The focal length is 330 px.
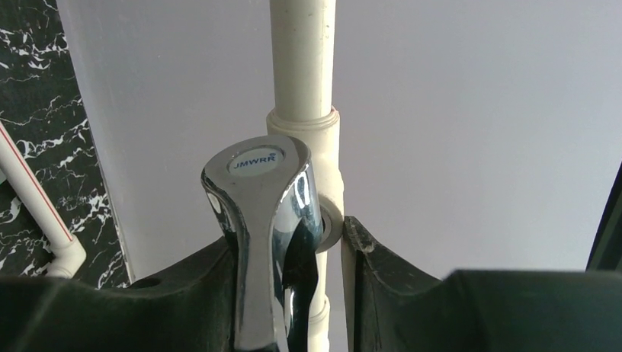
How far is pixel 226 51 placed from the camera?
546 mm

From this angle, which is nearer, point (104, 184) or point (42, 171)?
point (42, 171)

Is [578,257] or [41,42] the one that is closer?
[41,42]

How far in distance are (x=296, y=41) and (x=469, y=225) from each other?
645 mm

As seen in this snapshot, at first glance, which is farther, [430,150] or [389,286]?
[430,150]

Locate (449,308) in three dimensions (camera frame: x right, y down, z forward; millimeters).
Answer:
(13, 13, 31)

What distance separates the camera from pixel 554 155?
59.1cm

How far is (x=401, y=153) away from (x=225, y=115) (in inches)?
12.78

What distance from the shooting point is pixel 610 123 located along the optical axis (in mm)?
565

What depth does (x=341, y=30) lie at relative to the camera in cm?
53.4

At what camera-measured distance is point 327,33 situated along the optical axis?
120mm

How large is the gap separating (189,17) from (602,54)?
2.176ft

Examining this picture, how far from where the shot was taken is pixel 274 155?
0.10 metres

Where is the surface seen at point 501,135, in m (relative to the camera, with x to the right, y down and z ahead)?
(0.340, -0.073, 0.582)

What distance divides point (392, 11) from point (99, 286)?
0.57 metres

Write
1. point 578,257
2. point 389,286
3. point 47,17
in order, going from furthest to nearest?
1. point 578,257
2. point 47,17
3. point 389,286

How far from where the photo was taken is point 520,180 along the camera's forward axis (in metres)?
0.61

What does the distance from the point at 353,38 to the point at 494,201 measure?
0.41m

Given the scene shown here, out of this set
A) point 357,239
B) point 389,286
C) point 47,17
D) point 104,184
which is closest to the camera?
point 389,286

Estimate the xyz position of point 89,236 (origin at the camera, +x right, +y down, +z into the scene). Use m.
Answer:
(-0.375, 0.103, 0.560)

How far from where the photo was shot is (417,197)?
63.8 cm

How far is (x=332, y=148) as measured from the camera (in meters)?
0.14

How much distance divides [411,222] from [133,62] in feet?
1.90
